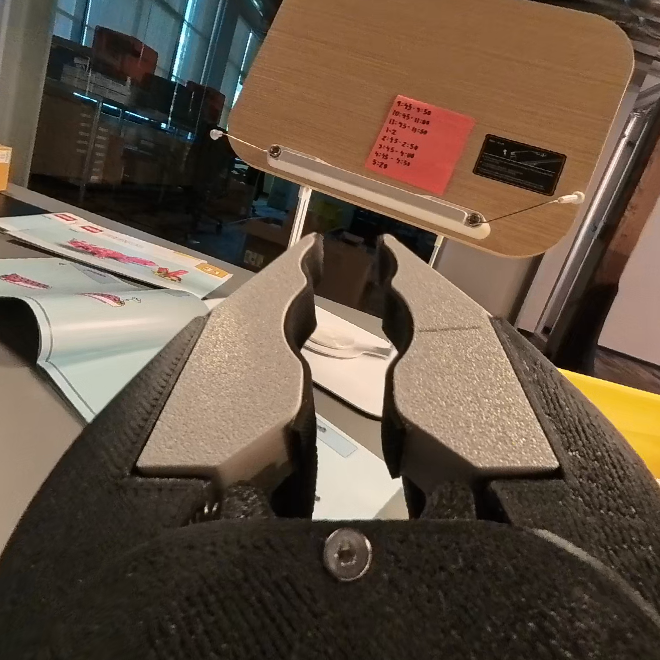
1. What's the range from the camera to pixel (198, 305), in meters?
0.344 meters
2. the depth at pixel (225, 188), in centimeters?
387.4 centimeters
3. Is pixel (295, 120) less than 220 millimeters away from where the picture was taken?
no
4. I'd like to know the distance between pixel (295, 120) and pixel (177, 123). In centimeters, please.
466.1 centimeters
